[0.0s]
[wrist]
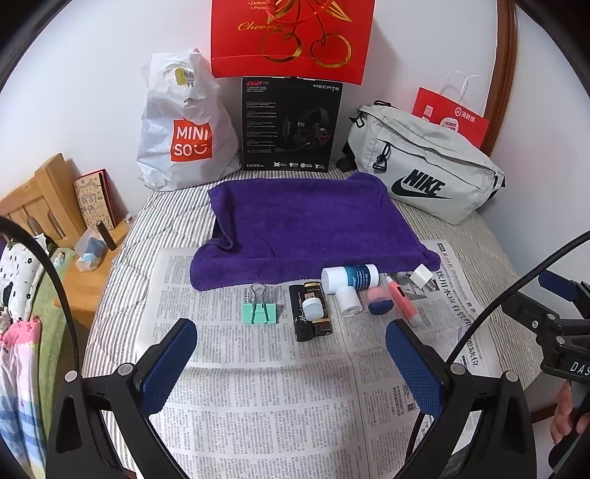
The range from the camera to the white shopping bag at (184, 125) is 0.345 meters.
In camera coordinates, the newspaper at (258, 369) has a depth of 0.235 meters.
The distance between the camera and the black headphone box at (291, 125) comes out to 0.441 meters.
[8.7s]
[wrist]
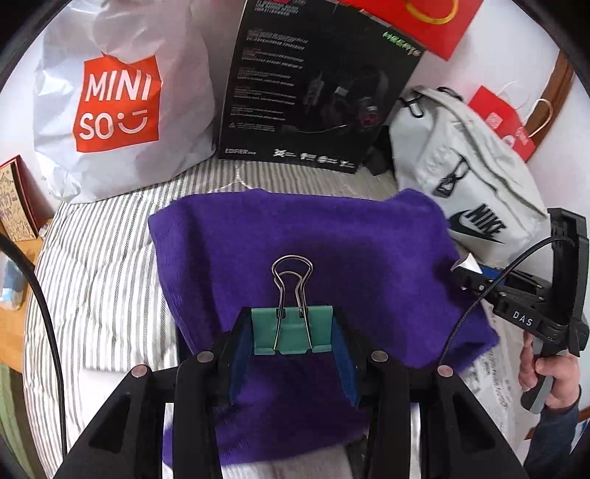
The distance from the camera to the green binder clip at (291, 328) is 0.112 meters.
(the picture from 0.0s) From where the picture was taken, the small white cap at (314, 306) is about 0.266 meters away.
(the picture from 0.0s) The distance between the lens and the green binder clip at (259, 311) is 0.272 meters.
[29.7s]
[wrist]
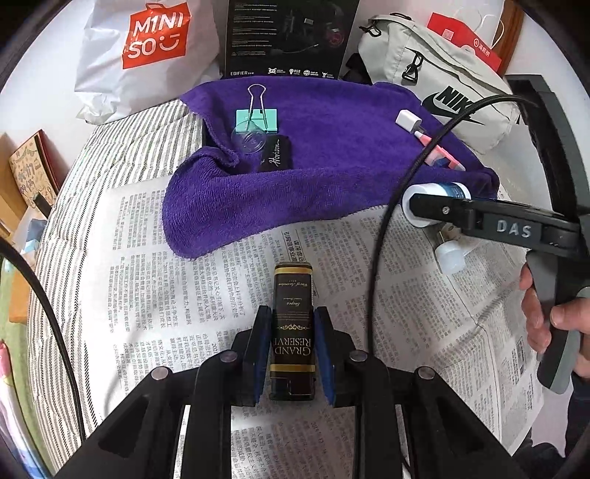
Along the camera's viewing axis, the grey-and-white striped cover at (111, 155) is 0.183 meters out.
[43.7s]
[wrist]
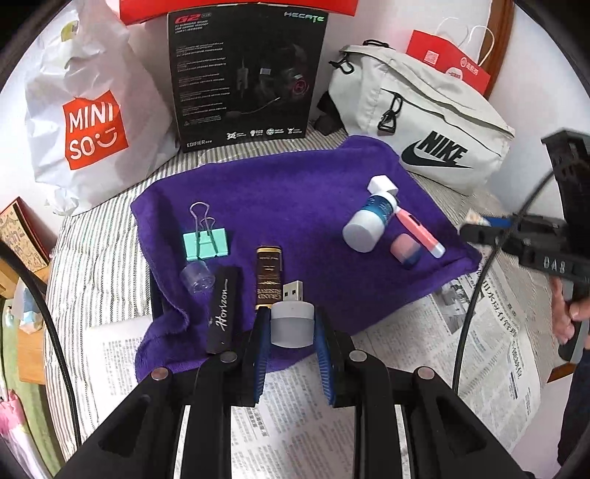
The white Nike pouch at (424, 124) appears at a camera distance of 0.264 meters.
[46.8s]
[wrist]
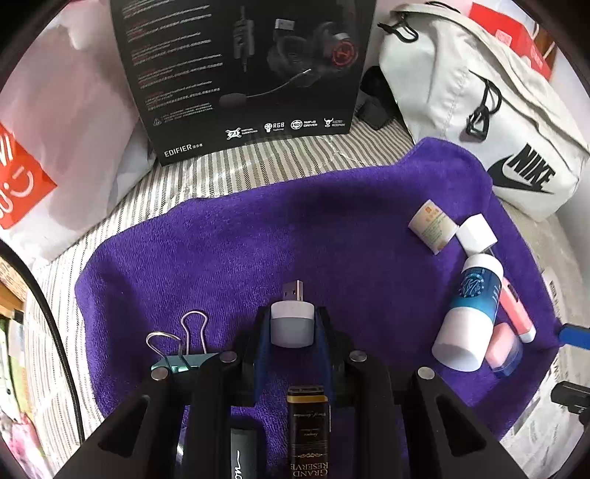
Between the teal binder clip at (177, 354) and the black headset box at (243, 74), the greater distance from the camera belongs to the black headset box.
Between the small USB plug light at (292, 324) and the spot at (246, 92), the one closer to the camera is the small USB plug light at (292, 324).
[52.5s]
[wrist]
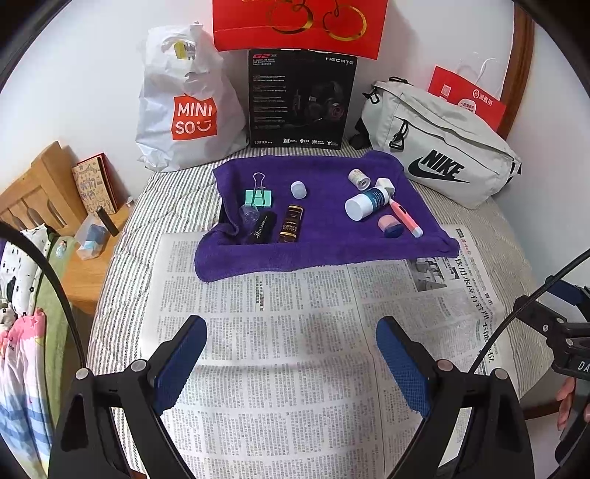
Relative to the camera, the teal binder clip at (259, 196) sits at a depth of 0.348 meters.
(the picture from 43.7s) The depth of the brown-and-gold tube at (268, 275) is 0.198 meters.
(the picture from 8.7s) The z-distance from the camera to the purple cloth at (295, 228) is 0.226 meters.
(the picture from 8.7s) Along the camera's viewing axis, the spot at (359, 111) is 0.237 meters out.
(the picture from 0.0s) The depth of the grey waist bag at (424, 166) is 0.402 meters.
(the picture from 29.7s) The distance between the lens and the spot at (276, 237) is 0.153 meters.
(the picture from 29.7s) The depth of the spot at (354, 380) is 0.070 meters.
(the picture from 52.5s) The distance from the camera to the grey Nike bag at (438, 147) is 0.350 meters.
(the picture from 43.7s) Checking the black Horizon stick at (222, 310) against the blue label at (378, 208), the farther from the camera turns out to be the blue label.
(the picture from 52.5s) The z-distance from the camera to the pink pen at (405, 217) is 0.339 meters.
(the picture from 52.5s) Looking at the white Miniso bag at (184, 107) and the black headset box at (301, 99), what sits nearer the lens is the white Miniso bag.
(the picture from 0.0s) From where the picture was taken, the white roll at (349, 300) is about 0.276 meters away.
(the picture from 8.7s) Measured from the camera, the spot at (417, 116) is 0.263 meters away.
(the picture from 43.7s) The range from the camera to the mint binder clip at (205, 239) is 0.203 meters.
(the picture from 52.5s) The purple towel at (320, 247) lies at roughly 0.274 meters from the camera.
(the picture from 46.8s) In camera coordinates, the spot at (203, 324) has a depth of 0.123 meters.
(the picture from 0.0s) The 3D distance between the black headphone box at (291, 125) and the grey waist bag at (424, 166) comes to 0.305 meters.
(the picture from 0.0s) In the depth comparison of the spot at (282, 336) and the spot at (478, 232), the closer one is the spot at (282, 336).
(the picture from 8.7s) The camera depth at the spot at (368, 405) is 0.062 meters.
